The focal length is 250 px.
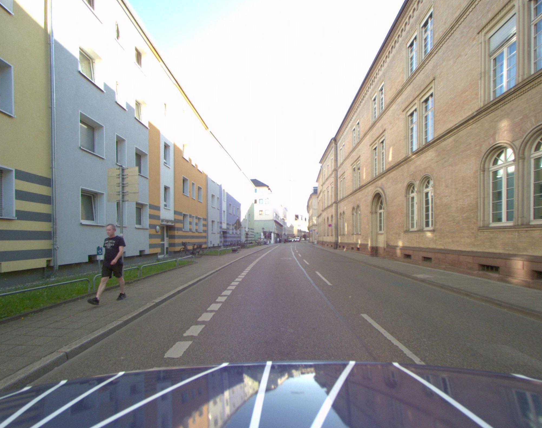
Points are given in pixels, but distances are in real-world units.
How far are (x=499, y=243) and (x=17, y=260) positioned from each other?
14.5 m

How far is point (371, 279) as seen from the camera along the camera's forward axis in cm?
966

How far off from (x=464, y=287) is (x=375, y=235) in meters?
11.8

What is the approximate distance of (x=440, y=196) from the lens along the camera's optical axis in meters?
11.1

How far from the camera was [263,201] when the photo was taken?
67064 mm

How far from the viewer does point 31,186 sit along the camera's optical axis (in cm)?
722

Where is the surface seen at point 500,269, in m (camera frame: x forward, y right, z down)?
(7.71, 7.28, 1.79)

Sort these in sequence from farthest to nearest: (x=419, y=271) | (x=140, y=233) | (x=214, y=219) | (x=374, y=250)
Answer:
(x=214, y=219) → (x=374, y=250) → (x=140, y=233) → (x=419, y=271)

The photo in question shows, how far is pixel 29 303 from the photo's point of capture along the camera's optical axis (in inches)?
200

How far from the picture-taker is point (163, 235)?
16.1 m

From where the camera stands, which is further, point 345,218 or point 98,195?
point 345,218

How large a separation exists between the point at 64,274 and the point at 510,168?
49.8 feet

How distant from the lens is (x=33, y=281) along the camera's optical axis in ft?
23.5

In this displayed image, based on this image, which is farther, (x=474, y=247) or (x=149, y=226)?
(x=149, y=226)

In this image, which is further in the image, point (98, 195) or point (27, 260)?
point (98, 195)

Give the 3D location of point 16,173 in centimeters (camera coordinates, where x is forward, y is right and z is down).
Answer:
(688, -702, -108)

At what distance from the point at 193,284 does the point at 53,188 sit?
211 inches

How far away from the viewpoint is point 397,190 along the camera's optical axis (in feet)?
50.2

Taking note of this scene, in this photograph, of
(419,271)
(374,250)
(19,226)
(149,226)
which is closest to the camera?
(19,226)

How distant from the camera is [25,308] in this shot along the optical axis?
4938 millimetres

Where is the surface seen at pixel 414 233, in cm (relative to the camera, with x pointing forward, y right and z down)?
(1299, 758, 105)

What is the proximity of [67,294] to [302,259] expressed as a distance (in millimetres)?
13364

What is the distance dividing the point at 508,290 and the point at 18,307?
12.5 metres
